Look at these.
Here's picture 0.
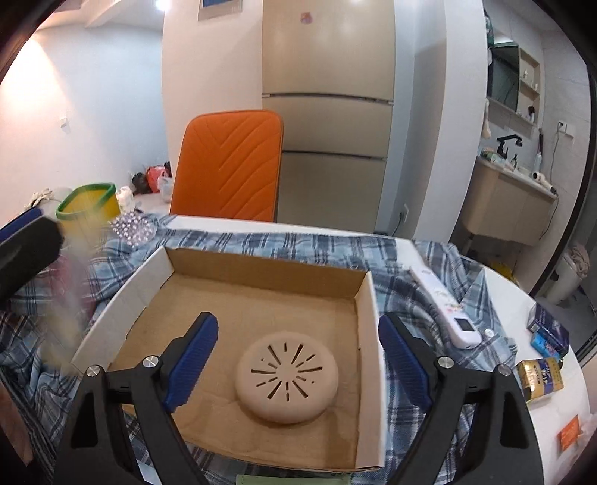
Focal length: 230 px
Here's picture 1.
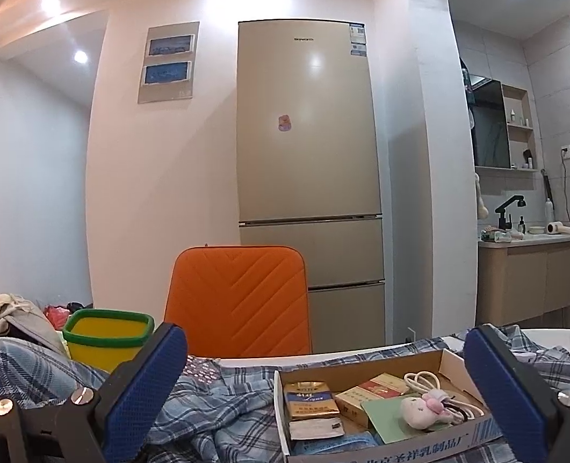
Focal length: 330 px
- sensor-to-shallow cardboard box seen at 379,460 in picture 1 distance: 0.221 m
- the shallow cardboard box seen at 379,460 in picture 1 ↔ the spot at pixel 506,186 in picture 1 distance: 2.065 m
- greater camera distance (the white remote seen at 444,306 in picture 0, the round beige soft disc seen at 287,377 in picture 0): the white remote
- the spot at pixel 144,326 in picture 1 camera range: 0.471 m
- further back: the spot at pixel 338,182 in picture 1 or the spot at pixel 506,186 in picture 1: the spot at pixel 506,186 in picture 1
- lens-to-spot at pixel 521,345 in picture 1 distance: 0.411 m
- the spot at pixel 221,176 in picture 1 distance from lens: 1.660 m
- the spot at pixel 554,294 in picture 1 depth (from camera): 1.323 m
